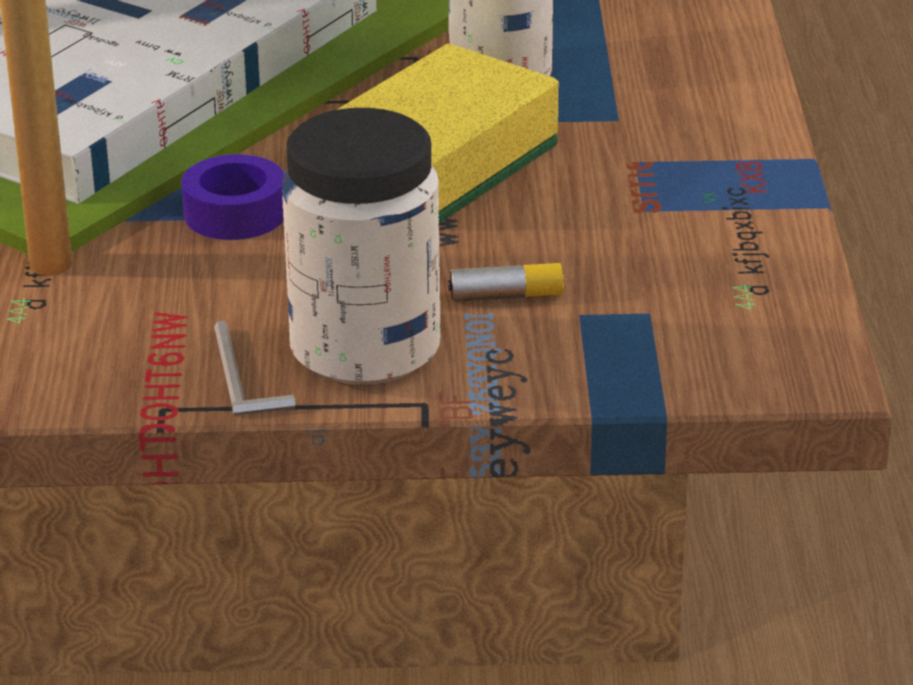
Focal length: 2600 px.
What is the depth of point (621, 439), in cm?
109.5
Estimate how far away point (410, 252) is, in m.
1.080
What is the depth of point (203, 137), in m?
1.285
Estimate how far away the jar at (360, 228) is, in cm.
110.2
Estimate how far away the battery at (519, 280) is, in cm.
117.6
